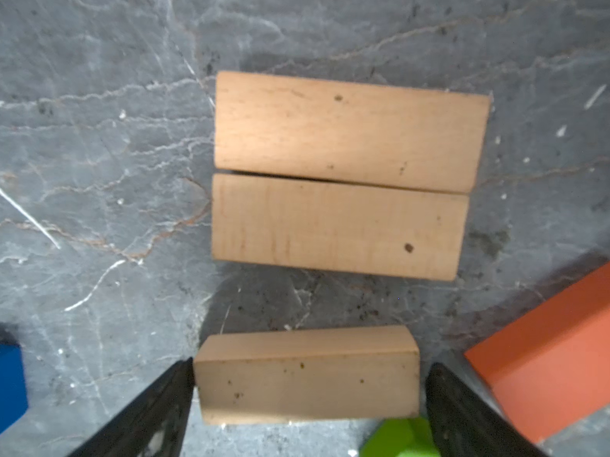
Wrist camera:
Input: Would the left-right distance between the wood block tower seen at <344, 174> and the orange-red slab seen at <581, 355> start shrinking if the wood block tower seen at <344, 174> rolled toward the left of the picture? Return JSON.
Output: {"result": "no"}
Input: During a left-to-right gripper sweep in the camera's view, is the orange-red slab seen at <581, 355> reached after or before the gripper's present spot? Return JSON.
Output: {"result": "after"}
